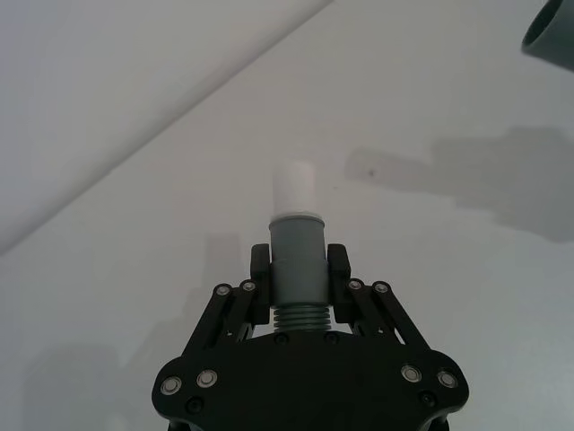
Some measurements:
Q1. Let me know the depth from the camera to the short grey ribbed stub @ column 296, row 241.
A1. 15.4 centimetres, roughly.

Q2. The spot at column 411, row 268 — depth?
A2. About 20.7 centimetres from the camera.

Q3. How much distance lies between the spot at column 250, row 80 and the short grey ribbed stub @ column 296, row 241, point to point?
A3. Approximately 17.8 centimetres.

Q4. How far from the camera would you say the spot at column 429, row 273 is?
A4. The depth is 20.6 centimetres.

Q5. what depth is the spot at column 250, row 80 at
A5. Maybe 28.1 centimetres.

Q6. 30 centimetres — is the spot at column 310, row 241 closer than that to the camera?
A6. yep

